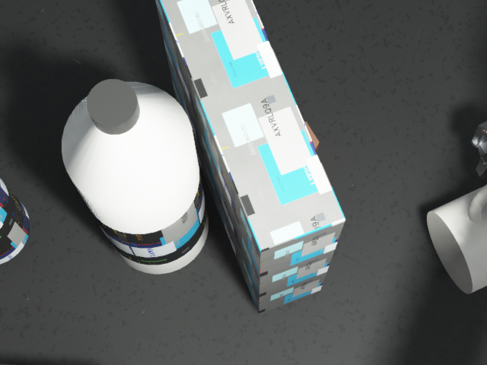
camera to the bottle @ <138, 173> distance pls
No need to be exact. Say it as you would aloud.
Sixty-six centimetres

Tell me by how much point <430, 271> is farther from the camera than point <243, 11>. No need to be exact. Say it as you would aloud.
Twenty-two centimetres

For the log: distance between the box @ <253, 147> and the bottle @ <138, 173>? No need to be exact. Say it as you would aloud.
Seven centimetres

Which is further into the scene, point <160, 244> or the box @ <253, 147>?
Point <160, 244>

Does point <159, 93> lie farther from the camera than point <462, 83>? Reply YES or NO.
NO

